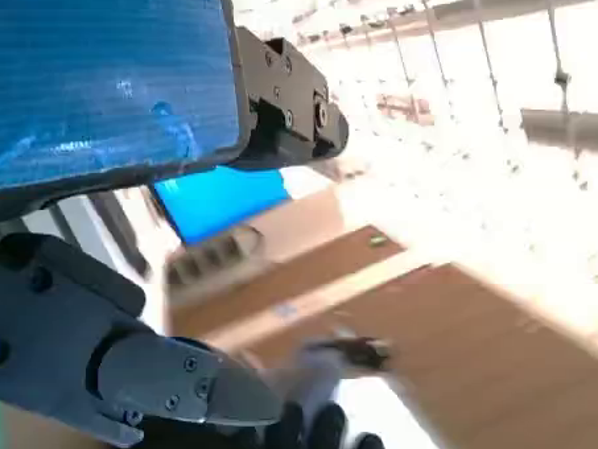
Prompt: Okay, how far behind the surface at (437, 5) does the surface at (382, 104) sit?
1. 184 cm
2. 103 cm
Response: 2

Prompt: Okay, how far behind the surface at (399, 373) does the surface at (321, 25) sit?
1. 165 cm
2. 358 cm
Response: 1

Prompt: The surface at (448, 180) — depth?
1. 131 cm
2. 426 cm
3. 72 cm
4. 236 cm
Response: 2

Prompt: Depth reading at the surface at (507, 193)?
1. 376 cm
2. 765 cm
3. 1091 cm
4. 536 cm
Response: 1

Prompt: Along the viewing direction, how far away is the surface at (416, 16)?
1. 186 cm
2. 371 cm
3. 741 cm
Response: 2

